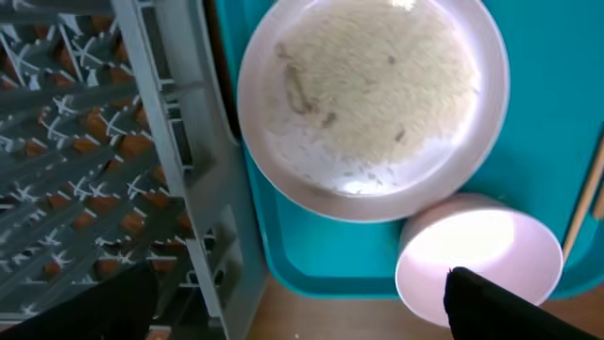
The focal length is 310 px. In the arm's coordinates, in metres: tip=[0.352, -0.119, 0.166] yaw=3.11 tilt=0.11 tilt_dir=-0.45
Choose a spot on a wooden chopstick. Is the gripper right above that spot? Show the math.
Wooden chopstick: at (583, 208)
Where the gripper would land: (322, 132)
Error right in the picture ~ 0.215 m
Error up in the picture ~ -0.055 m
Picture right, in the arm's axes = (cos(yaw), sin(yaw)) = (cos(3.11), sin(3.11)) = (-1.000, 0.032)
Picture up, in the arm's axes = (-sin(yaw), cos(yaw)) = (-0.032, -1.000)
Move = error right * picture right + error up * picture up = 0.215 * (-1.000, 0.032) + (-0.055) * (-0.032, -1.000) = (-0.213, 0.062) m
Target = tip + move = (0.352, -0.119) + (-0.213, 0.062) = (0.139, -0.057) m
Length of the move = sqrt((-0.213)**2 + 0.062**2) = 0.222 m
Lined up (within 0.02 m)? 0.222 >= 0.02, so no
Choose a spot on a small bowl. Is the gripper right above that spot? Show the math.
Small bowl: at (473, 234)
Where the gripper would land: (322, 132)
Error right in the picture ~ 0.132 m
Error up in the picture ~ -0.083 m
Picture right, in the arm's axes = (cos(yaw), sin(yaw)) = (cos(3.11), sin(3.11)) = (-1.000, 0.032)
Picture up, in the arm's axes = (-sin(yaw), cos(yaw)) = (-0.032, -1.000)
Move = error right * picture right + error up * picture up = 0.132 * (-1.000, 0.032) + (-0.083) * (-0.032, -1.000) = (-0.129, 0.087) m
Target = tip + move = (0.352, -0.119) + (-0.129, 0.087) = (0.223, -0.032) m
Length of the move = sqrt((-0.129)**2 + 0.087**2) = 0.156 m
Lined up (within 0.02 m)? 0.156 >= 0.02, so no
